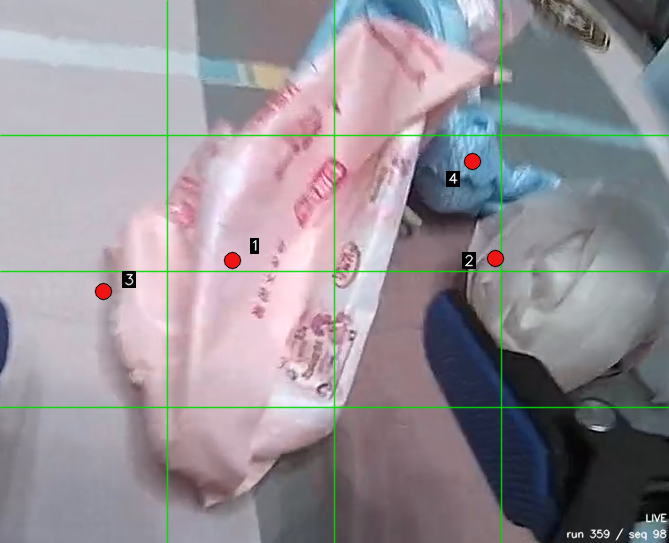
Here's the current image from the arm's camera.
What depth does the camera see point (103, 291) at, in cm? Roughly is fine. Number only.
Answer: 16
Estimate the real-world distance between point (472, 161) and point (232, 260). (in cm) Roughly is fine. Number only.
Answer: 11
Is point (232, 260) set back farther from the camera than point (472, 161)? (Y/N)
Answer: N.
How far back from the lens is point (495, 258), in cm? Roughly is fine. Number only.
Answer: 17
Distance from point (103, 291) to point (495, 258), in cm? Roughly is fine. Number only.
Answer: 11
